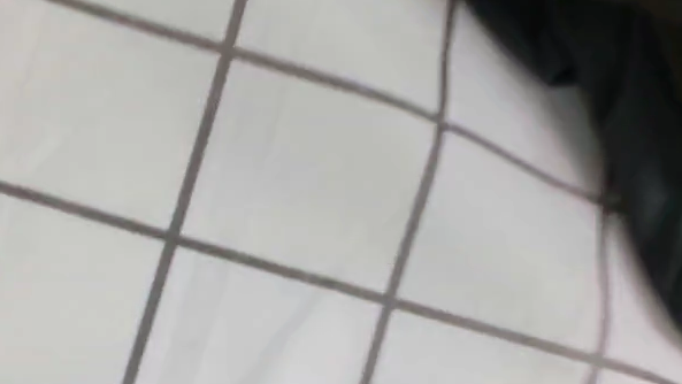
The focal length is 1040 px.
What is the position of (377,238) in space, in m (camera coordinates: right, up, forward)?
(0.008, -0.010, 0.212)

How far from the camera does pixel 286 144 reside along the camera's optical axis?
21.1cm

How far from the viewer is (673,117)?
0.234 metres

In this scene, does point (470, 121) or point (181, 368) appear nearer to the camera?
point (181, 368)

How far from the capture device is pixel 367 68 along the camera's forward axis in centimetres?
21.9

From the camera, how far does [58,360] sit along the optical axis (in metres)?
0.191

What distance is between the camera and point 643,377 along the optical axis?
0.227m

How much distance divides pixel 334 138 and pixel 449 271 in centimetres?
3.7

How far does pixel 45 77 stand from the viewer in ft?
0.661

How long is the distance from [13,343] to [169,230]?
36 millimetres

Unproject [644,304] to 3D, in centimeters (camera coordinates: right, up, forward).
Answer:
(6.7, -2.5, 22.9)

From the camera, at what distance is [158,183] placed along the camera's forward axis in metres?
0.203

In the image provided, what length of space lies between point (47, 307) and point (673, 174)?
0.443ft

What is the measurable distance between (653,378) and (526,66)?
7.4cm

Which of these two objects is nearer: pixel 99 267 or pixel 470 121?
pixel 99 267

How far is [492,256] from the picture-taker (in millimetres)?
220

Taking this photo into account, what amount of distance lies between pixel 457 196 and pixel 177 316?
64mm

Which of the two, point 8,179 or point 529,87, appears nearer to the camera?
point 8,179

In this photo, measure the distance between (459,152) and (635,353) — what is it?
0.194 feet

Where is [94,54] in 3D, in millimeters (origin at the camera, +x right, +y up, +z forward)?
(-47, 26, 205)

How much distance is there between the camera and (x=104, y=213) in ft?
0.653
